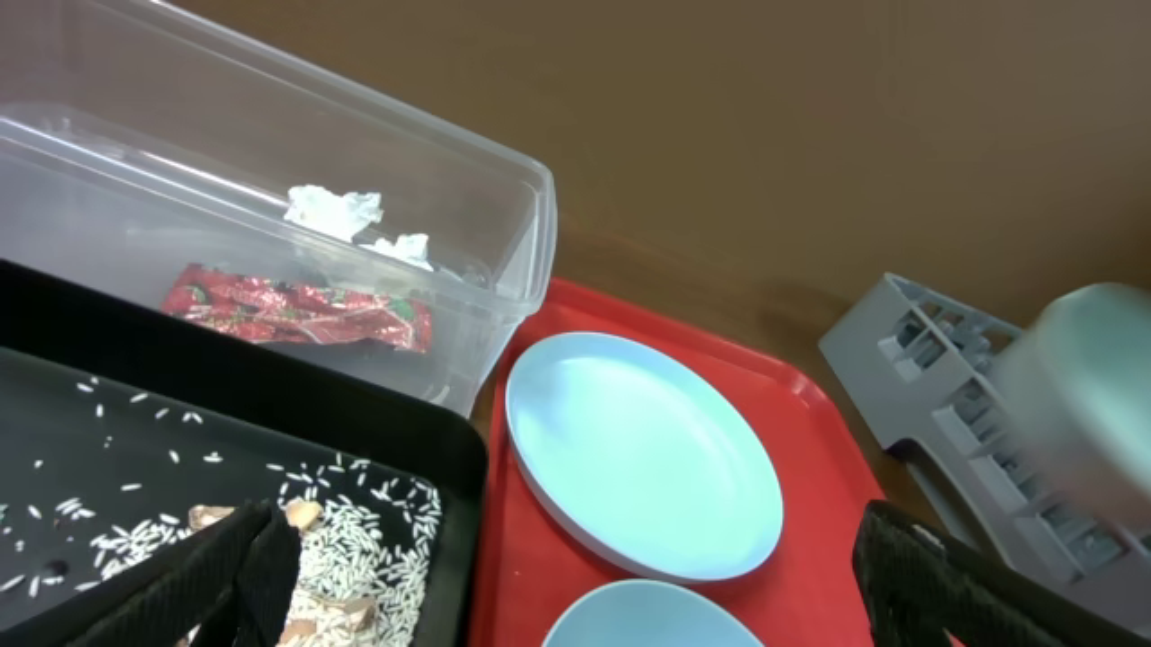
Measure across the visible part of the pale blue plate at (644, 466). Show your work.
Real size ~ 18.2 cm
Edge pixels: (520, 360), (762, 561)
Size in pixels = sqrt((762 - 520)**2 + (561 - 360)**2) = 315 px
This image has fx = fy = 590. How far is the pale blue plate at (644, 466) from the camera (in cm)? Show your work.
Distance = focal length * real size / size in pixels = 590 * 18.2 / 315 = 34.1 cm
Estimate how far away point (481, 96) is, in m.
0.540
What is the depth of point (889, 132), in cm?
57.8
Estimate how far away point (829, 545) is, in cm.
37.8
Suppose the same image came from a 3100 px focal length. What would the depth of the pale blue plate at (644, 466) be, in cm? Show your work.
Distance = focal length * real size / size in pixels = 3100 * 18.2 / 315 = 179.1 cm
